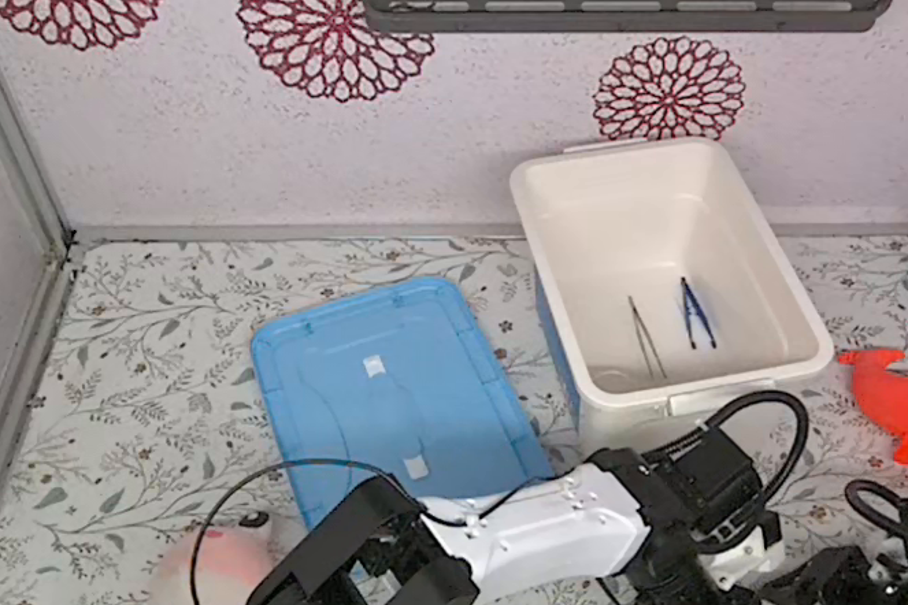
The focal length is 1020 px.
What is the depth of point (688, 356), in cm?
110.8
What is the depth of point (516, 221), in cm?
102.1
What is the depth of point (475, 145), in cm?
120.1
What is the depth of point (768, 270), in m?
0.988
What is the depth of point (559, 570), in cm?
65.1
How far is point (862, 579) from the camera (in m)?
0.836
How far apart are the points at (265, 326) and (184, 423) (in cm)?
14.8
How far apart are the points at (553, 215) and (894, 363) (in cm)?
41.0
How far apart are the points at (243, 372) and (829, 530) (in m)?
0.625
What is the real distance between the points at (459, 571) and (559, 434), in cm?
51.9
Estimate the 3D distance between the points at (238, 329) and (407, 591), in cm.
67.3
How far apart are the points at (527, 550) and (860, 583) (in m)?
0.368
